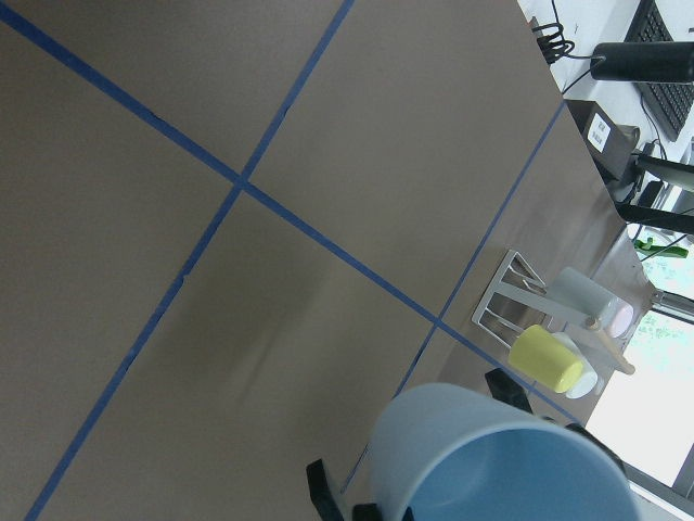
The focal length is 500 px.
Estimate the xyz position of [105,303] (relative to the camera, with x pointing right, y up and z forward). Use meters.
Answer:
(-0.206, -0.034, 0.430)

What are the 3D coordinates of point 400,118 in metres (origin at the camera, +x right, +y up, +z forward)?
(0.061, 0.166, 0.580)

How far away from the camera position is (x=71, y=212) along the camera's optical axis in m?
0.393

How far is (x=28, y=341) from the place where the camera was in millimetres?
400

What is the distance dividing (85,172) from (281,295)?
23.0 centimetres

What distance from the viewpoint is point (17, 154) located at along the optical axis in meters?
0.360

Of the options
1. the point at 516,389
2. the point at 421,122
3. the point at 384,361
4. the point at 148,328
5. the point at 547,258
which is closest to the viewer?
the point at 516,389

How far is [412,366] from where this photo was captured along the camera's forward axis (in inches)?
29.11

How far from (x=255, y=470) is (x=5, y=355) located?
1.025 ft

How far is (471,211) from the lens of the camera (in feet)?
2.351

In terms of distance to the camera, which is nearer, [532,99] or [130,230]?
[130,230]

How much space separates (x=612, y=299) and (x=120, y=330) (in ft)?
2.099

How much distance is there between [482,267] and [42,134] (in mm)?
601

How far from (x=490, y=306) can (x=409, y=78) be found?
411mm

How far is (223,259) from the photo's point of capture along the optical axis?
490 millimetres

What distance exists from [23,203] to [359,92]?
1.078 feet

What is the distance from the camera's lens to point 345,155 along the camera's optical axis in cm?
54.6

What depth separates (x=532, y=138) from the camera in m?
0.758

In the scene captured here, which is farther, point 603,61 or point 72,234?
point 603,61

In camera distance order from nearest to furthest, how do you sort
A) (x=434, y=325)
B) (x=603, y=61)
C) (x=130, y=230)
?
(x=130, y=230)
(x=434, y=325)
(x=603, y=61)

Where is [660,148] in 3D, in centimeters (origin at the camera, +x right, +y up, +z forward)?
(81.4, 30.0, 130.6)

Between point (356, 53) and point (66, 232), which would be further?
point (356, 53)

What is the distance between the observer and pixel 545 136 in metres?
0.780
